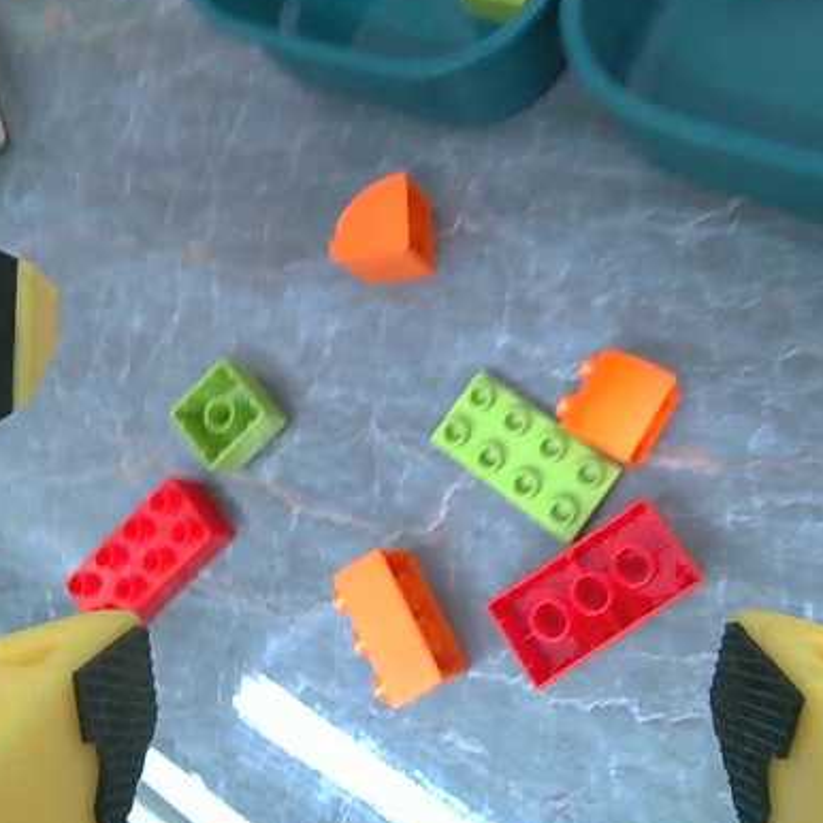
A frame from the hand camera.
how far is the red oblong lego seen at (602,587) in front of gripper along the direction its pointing approximately 13.9 centimeters
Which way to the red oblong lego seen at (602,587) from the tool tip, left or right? right
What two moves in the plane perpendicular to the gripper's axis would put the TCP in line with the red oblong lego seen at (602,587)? right by 5.6 centimeters; down by 11.9 centimeters
